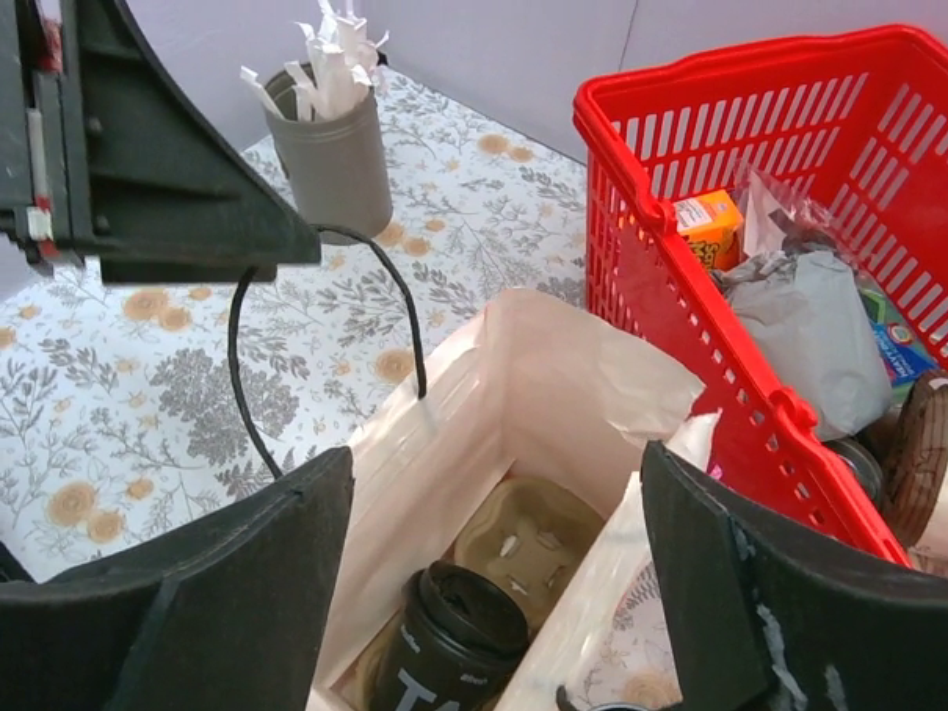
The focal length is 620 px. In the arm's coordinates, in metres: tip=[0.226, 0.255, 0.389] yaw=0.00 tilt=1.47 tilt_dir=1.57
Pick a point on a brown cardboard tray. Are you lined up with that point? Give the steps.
Brown cardboard tray: at (542, 533)
Spot straight below the gripper: (498, 660)
Gap right in the image ≈ 0.036 m
Gap up in the image ≈ 0.114 m
Image right, in the arm's axes = (cos(yaw), sin(yaw)) = (cos(0.00), sin(0.00)) = (1.000, 0.000)
Image up, in the arm's axes = (-sin(yaw), cos(yaw)) = (0.000, 1.000)
Move = gap right * image right + gap up * image up = 0.036 * (1.000, 0.000) + 0.114 * (0.000, 1.000) = (0.036, 0.114) m
Target = tip + move = (0.226, 0.255) + (0.036, 0.114) = (0.262, 0.369) m
Distance to move = sqrt(0.036^2 + 0.114^2) = 0.120 m
Lined up (within 0.02 m)? 0.120 >= 0.02, so no
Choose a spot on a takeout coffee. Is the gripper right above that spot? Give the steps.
Takeout coffee: at (456, 641)
Spot straight below the gripper: (498, 660)
Gap right in the image ≈ -0.025 m
Gap up in the image ≈ 0.008 m
Image right, in the arm's axes = (cos(yaw), sin(yaw)) = (cos(0.00), sin(0.00)) = (1.000, 0.000)
Image up, in the arm's axes = (-sin(yaw), cos(yaw)) = (0.000, 1.000)
Move = gap right * image right + gap up * image up = -0.025 * (1.000, 0.000) + 0.008 * (0.000, 1.000) = (-0.025, 0.008) m
Target = tip + move = (0.226, 0.255) + (-0.025, 0.008) = (0.201, 0.263) m
Distance to move = sqrt((-0.025)^2 + 0.008^2) = 0.026 m
Lined up (within 0.02 m)? 0.026 >= 0.02, so no
